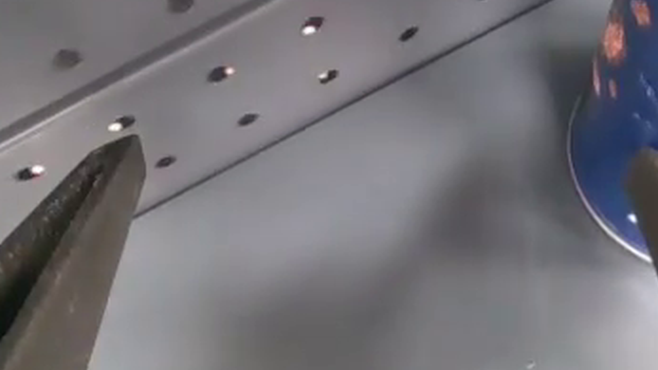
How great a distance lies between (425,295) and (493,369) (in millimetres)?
25

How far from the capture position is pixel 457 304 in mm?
160

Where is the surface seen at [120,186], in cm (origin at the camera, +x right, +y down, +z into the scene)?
(-3.8, 0.0, 11.6)

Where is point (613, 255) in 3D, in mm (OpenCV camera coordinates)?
(73, 18, 160)

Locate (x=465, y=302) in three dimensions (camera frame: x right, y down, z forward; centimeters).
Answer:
(3.5, 3.0, 15.9)

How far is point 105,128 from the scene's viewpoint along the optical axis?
0.142 meters

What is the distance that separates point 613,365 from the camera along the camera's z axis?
0.490ft

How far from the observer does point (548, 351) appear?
0.152 metres

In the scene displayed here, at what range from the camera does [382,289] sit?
164 mm

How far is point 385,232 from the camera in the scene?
16.9 cm

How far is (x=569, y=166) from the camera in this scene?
170mm

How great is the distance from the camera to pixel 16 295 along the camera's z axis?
90 millimetres

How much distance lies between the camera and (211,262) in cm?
17.2
